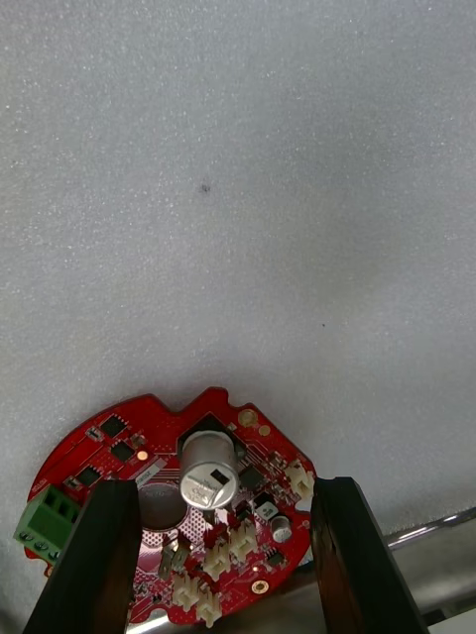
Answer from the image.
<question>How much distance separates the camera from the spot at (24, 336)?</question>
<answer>10 cm.</answer>
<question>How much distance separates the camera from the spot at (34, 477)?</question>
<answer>12 cm.</answer>
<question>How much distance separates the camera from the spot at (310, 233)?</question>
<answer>11 cm.</answer>
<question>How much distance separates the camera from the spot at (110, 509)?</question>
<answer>9 cm.</answer>
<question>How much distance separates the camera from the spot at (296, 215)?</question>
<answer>11 cm.</answer>
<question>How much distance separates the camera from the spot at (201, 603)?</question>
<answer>13 cm.</answer>
